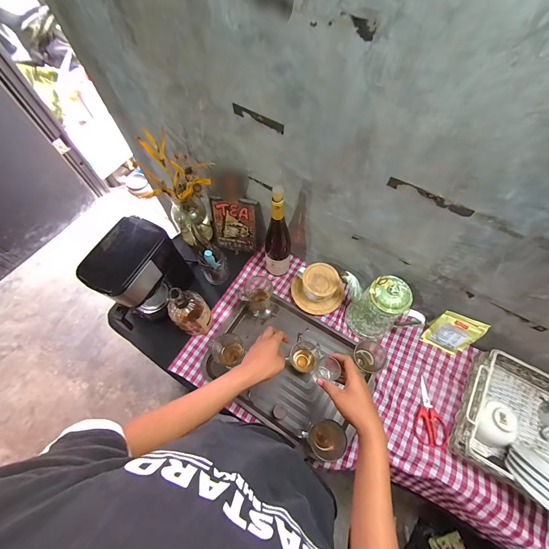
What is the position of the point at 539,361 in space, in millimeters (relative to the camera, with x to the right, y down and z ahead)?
(628, 206, 654)

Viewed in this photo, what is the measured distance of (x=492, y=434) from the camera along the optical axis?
0.60m

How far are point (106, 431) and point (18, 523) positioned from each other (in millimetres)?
199

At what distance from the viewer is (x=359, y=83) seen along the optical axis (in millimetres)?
397

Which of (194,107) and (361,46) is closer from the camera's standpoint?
(361,46)

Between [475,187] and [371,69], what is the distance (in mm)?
234

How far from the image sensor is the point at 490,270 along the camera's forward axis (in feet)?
1.74

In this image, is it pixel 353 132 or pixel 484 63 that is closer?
pixel 484 63

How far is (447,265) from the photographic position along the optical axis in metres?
0.58

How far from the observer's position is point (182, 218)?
0.83 meters

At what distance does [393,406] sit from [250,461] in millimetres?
483

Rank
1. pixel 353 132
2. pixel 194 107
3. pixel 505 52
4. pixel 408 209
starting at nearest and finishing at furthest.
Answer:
1. pixel 505 52
2. pixel 353 132
3. pixel 408 209
4. pixel 194 107

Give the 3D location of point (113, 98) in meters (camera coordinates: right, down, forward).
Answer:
(-0.443, -0.487, 0.760)

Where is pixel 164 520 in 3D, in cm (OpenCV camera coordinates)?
(-8.2, 18.4, 20.6)

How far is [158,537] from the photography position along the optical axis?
0.19m

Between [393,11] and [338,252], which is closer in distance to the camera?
[393,11]

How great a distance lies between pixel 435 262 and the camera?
0.59m

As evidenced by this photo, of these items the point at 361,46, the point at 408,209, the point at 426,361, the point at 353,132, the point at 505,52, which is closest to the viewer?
the point at 505,52

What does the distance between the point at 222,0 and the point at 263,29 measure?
75 mm

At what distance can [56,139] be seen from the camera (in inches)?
56.76

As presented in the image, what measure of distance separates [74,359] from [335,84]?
1.57 metres

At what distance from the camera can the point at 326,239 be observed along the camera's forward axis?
0.74 m

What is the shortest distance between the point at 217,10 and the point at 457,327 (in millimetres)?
802
